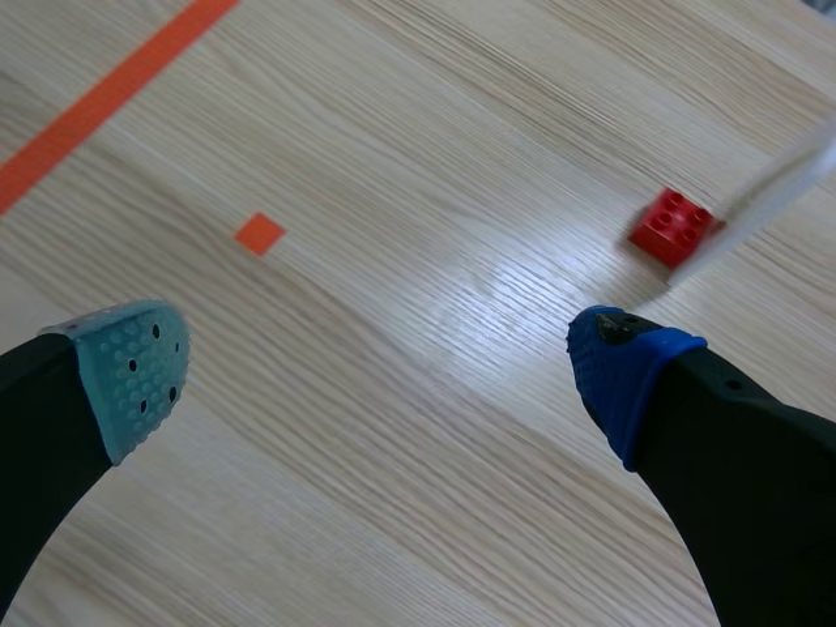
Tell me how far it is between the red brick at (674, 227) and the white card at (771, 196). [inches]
about 2.7 in

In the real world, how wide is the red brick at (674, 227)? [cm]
about 3.5 cm

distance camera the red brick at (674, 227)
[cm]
about 30.0 cm

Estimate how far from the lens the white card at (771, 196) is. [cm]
about 23.4 cm

